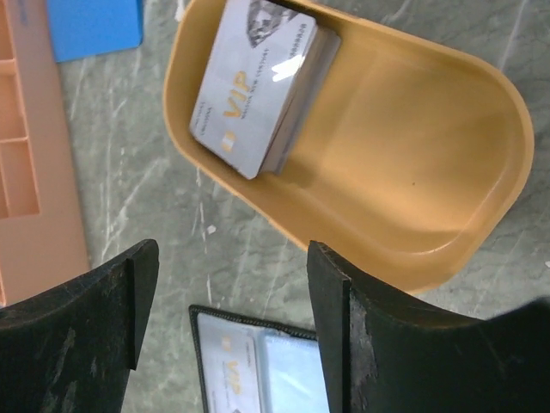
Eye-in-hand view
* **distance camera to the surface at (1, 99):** 0.39 m.
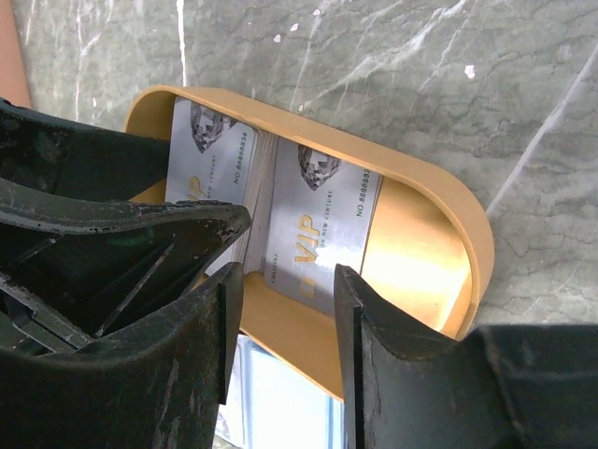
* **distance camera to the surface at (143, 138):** 0.21 m.
